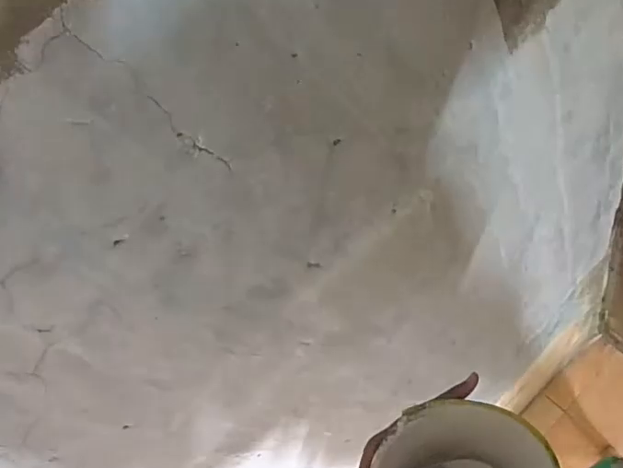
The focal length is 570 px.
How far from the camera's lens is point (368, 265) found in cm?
58.2

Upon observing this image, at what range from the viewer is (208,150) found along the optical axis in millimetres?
366

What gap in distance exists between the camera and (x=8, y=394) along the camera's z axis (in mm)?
366

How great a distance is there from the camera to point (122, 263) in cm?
37.4

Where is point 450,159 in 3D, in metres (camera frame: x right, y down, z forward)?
(0.138, -0.074, 0.549)

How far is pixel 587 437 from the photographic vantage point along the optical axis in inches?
66.09

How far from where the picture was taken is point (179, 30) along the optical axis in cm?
29.9

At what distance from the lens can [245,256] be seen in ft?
1.469

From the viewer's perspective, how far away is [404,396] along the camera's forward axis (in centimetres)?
89.6

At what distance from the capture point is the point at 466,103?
509 mm

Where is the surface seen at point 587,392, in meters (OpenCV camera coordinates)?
(0.955, 0.583, 1.790)
